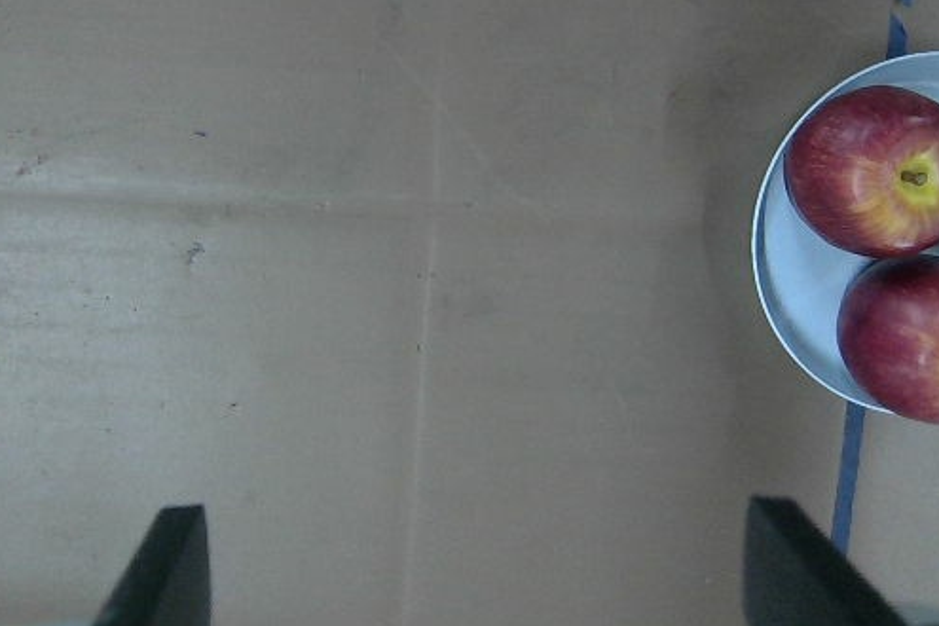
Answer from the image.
Query: Would a small leftward step of the gripper, as seen by the wrist camera, shrink its side-to-side gap to the apple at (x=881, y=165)?
Options: yes | no
Result: no
Query: Splitting the photo into two halves along a vertical line through the gripper, is the apple missing from the left or right part?
Options: left | right
Result: left
